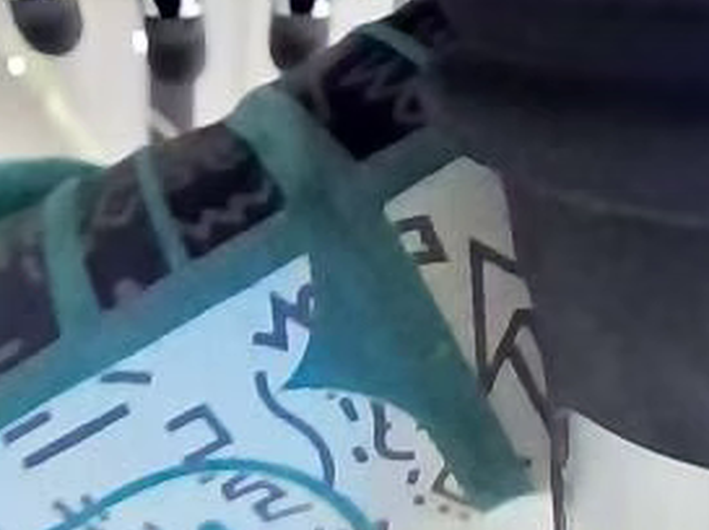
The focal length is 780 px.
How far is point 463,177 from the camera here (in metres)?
0.080

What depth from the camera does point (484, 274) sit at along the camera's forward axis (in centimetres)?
8.3

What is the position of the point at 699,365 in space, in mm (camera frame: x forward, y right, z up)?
(65, 26, -7)

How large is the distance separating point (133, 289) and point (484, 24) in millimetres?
44

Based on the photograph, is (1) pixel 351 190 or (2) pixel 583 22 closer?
(2) pixel 583 22

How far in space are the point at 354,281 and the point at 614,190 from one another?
30mm

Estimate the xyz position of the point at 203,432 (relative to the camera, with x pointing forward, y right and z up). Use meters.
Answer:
(0.086, -0.017, -0.018)

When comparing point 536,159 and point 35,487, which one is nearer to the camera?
point 536,159

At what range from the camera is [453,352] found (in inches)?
3.36

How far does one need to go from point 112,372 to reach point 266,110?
0.109 feet

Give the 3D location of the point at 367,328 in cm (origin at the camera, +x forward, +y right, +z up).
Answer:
(8.3, 0.1, -0.7)

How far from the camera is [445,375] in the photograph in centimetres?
8.6

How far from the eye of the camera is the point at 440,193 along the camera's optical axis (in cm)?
8.0

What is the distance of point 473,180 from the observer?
3.14 inches

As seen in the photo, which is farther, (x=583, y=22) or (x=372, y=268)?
(x=372, y=268)

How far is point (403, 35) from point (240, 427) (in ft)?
0.152

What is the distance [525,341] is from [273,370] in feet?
0.088

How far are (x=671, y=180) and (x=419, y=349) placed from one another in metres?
0.035

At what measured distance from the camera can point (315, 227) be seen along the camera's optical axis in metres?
0.080

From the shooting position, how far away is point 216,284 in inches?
3.14

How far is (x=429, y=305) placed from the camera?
8.3 centimetres
